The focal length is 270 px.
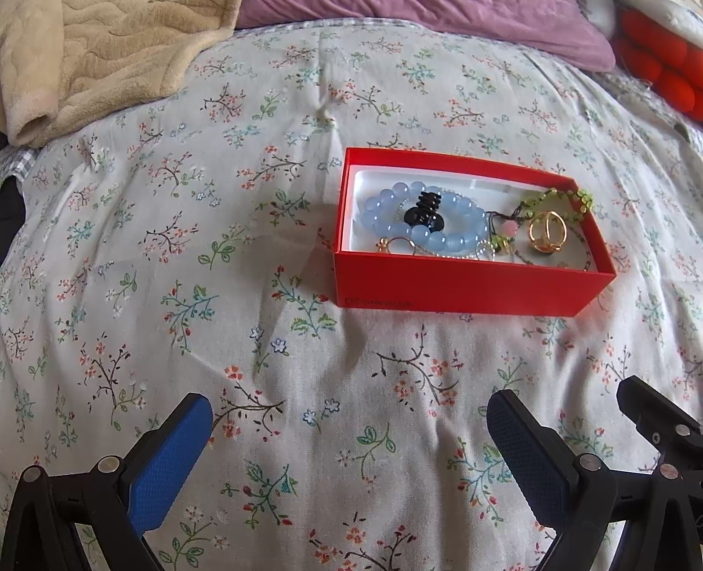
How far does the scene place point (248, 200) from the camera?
0.245 m

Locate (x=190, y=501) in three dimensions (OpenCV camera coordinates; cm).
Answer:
(-9.5, 12.1, 14.2)

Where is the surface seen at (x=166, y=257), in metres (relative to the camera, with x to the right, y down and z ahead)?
(-0.145, -0.030, 0.221)

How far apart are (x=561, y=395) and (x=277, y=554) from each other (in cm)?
20.0

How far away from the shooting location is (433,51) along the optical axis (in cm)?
32.7

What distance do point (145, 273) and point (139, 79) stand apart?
12.94 inches

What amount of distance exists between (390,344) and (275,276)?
3.42 inches

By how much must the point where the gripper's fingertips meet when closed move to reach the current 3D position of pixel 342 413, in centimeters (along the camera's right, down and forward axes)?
(-0.6, 3.3, 4.6)

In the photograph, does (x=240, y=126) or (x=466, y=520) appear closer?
(x=466, y=520)

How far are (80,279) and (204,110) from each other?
0.790 feet

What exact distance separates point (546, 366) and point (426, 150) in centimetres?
21.3

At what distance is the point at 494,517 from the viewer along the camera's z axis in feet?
0.459

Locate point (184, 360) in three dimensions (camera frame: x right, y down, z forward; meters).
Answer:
(-0.108, 0.042, 0.185)

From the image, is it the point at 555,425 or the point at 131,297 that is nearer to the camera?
the point at 555,425

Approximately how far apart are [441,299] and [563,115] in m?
0.347

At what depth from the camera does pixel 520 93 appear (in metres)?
0.313

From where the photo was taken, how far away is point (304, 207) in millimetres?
246

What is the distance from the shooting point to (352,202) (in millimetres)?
196

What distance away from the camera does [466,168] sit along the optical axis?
209 millimetres

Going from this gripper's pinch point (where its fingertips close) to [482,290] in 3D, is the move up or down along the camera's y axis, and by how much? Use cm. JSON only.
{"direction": "up", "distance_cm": 3.8}

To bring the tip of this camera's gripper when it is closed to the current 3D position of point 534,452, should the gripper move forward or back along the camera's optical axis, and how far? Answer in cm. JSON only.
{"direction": "back", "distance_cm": 5.6}

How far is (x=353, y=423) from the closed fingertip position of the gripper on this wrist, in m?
0.058

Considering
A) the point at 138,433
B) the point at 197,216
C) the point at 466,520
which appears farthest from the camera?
the point at 197,216

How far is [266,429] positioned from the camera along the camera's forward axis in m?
0.168

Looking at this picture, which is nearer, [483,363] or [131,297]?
[483,363]

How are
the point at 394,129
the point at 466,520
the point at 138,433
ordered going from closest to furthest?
the point at 466,520 → the point at 138,433 → the point at 394,129

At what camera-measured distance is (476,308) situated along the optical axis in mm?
197
